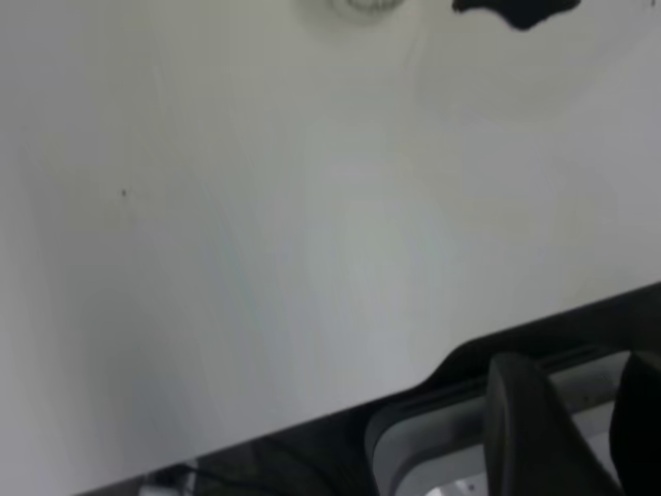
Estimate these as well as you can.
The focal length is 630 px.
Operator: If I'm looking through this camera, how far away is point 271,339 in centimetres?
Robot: Around 54.3 centimeters
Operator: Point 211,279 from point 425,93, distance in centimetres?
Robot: Around 24.6 centimeters
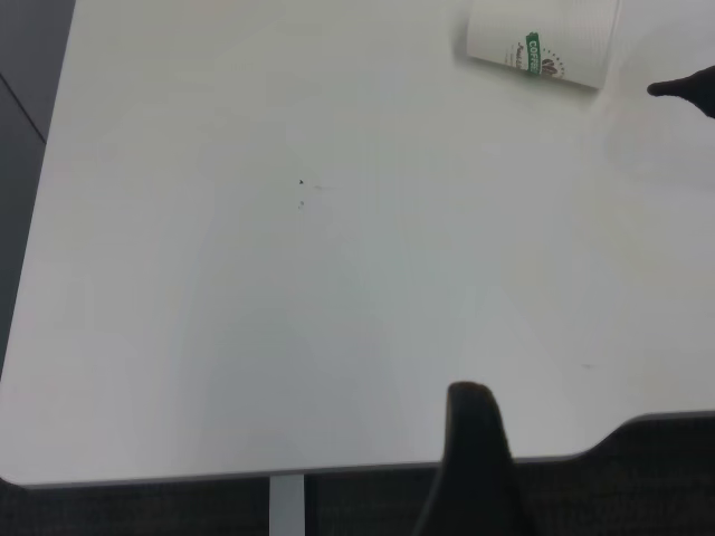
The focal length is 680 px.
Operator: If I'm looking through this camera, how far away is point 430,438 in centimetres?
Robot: Around 48.2 centimeters
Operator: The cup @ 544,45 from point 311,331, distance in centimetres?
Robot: Around 31.2 centimeters
